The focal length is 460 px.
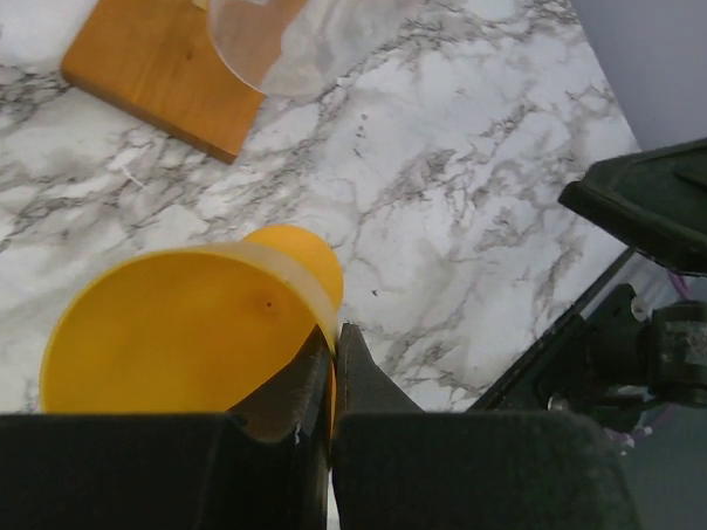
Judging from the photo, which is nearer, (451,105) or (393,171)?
(393,171)

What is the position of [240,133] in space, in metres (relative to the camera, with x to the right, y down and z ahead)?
(-0.082, -0.095, 0.334)

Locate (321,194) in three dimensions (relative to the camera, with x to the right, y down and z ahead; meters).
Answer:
(-0.026, -0.057, 0.378)

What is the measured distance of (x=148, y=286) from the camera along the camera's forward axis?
0.143 metres

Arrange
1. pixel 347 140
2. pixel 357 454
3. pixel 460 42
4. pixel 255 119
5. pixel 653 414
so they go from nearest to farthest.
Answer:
pixel 357 454, pixel 255 119, pixel 347 140, pixel 460 42, pixel 653 414

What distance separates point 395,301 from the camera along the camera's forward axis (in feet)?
1.294

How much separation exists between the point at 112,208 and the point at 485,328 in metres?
0.328

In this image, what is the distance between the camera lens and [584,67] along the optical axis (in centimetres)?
57.1

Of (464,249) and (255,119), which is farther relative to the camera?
(464,249)

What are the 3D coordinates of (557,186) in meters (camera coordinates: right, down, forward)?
(0.230, -0.088, 0.513)

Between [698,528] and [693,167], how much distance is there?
55.4 centimetres

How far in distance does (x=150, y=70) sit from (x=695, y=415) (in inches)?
27.38

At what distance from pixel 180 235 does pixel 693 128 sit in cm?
62.3

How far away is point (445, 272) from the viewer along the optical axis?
423mm

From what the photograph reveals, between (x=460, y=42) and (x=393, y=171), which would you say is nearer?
(x=393, y=171)

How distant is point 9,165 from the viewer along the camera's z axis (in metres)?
0.285

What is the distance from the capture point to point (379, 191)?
1.328ft

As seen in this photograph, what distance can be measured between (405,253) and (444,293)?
5.3cm

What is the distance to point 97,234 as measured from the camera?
11.86 inches

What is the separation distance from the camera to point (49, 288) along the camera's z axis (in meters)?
0.284

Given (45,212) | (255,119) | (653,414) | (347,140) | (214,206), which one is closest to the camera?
(45,212)

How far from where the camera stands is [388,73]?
1.408ft

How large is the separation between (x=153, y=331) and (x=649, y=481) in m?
0.575
